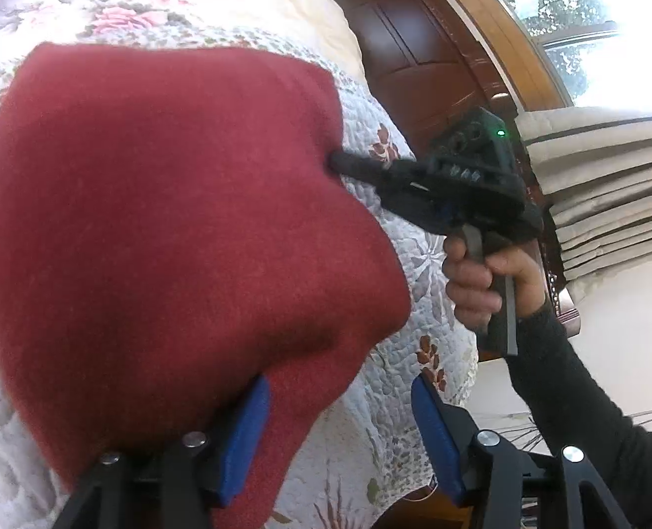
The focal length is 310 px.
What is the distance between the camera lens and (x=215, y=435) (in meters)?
0.07

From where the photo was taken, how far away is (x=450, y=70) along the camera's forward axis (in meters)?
0.81

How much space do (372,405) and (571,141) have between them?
3.016 feet

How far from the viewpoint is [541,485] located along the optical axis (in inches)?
1.81

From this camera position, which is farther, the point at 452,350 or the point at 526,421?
the point at 526,421

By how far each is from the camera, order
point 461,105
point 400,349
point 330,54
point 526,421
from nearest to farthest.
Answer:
point 400,349
point 330,54
point 461,105
point 526,421

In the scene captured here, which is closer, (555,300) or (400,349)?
(400,349)

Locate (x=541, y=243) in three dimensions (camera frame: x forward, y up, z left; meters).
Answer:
(0.825, 0.090, -0.705)

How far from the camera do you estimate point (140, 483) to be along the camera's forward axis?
0.05 meters

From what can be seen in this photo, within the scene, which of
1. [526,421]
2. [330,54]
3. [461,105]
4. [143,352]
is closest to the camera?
[143,352]

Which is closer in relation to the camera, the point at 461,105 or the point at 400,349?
the point at 400,349

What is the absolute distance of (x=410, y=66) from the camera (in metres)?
0.85

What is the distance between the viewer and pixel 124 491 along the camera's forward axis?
4.4 cm

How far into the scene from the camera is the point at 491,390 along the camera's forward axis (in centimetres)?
115.7

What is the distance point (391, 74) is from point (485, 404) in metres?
1.41

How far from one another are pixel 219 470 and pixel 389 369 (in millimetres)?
345

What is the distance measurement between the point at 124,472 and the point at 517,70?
4.104 feet

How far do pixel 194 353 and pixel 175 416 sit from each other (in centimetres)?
2.5

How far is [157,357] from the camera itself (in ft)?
0.28

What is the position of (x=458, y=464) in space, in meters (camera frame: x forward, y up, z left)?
(0.056, -0.047, -0.032)

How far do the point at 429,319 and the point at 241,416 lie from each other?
0.39 m

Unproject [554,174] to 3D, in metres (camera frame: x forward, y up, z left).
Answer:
(0.727, 0.308, -0.698)

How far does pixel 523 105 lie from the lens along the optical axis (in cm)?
78.0
